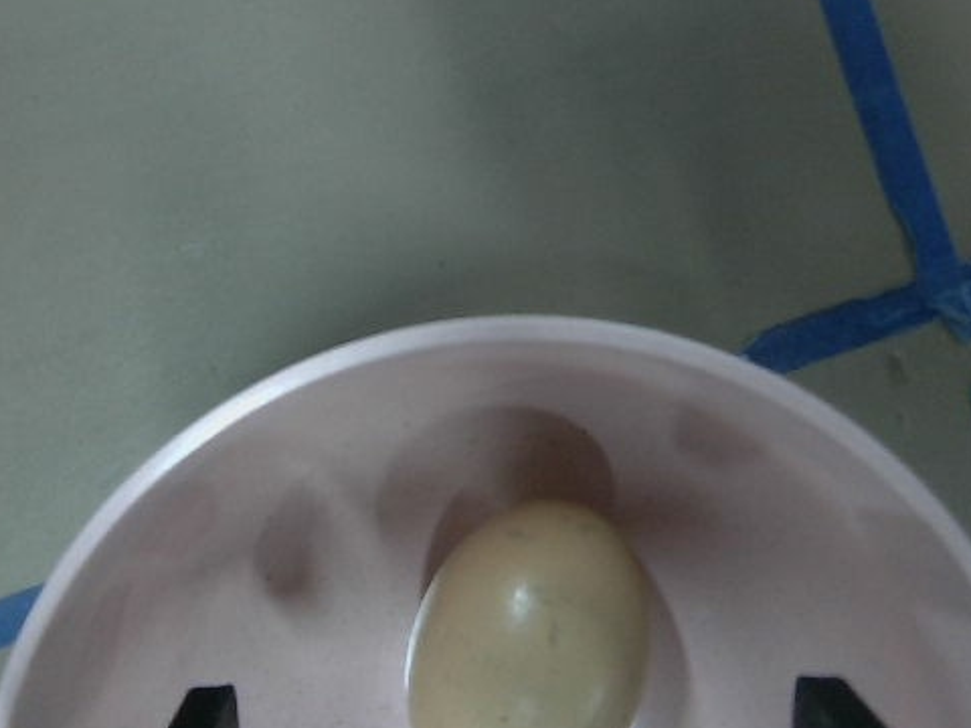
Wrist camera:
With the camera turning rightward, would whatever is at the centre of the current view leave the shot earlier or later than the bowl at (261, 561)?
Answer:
Later
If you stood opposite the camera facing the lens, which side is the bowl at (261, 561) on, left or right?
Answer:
Right
